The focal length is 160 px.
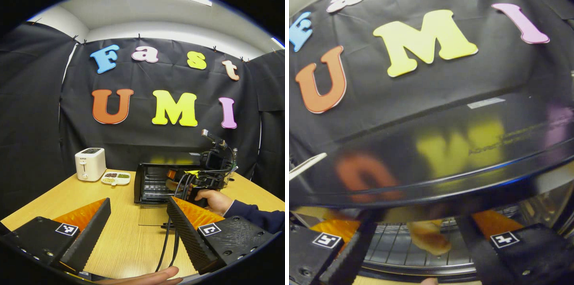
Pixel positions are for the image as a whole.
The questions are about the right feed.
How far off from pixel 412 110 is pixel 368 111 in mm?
174

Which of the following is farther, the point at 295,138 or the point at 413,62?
the point at 295,138

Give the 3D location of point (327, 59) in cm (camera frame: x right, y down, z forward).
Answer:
(-45.8, -42.8, 48.5)

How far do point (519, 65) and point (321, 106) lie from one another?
2.824 feet

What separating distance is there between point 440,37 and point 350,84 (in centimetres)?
41.4

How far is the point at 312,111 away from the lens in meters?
0.555

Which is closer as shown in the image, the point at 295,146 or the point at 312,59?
the point at 312,59

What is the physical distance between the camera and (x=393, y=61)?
1.617ft

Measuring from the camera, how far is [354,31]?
0.448 m

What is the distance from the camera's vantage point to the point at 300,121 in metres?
0.568

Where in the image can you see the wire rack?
[400, 248]

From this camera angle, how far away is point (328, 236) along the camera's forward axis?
2.33 inches

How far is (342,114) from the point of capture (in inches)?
21.82

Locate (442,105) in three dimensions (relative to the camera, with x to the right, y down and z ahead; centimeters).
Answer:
(4.1, -15.0, 53.9)

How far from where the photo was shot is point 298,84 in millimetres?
518

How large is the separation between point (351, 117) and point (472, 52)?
1.830 ft

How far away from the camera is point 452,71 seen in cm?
50.4

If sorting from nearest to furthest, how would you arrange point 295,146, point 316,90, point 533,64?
point 533,64 < point 316,90 < point 295,146
